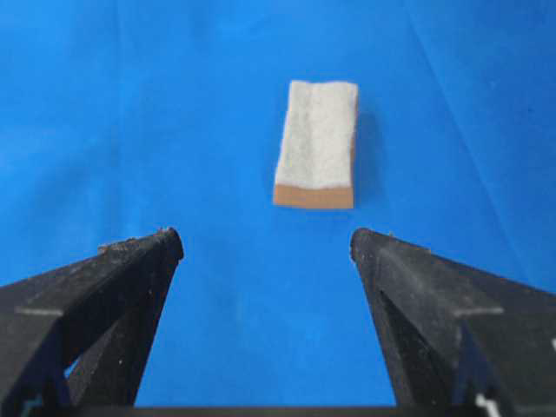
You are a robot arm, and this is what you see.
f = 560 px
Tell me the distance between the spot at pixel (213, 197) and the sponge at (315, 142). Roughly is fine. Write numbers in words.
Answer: Three inches
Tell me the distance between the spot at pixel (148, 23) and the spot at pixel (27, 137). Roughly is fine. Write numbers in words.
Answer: Seven inches
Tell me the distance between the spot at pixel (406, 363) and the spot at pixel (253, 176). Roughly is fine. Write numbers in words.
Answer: Thirteen inches
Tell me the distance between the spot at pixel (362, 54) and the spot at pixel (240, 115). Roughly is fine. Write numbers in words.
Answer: Five inches
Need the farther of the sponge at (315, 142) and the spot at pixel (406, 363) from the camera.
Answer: The sponge at (315, 142)
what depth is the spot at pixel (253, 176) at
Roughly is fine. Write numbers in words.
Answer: Seventeen inches
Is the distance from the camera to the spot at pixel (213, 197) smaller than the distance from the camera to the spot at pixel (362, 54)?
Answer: Yes
